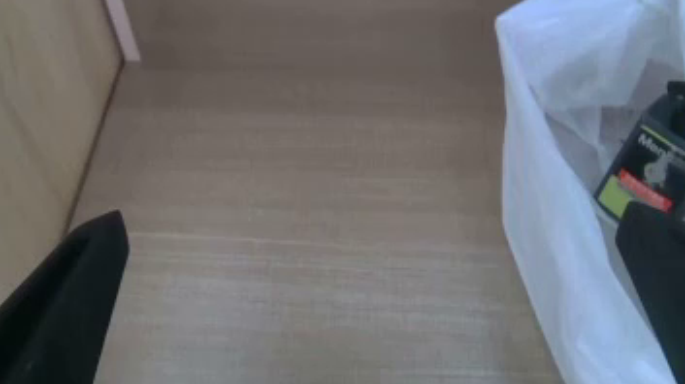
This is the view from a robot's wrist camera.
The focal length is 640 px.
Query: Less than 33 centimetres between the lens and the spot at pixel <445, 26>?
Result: nope
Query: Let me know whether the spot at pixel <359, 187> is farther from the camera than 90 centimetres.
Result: nope
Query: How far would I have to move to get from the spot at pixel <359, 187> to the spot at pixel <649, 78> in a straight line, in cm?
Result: 25 centimetres
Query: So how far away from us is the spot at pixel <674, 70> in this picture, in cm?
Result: 52 centimetres
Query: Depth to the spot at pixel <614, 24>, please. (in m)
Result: 0.52 metres
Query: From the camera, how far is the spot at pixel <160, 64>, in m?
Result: 0.59 metres
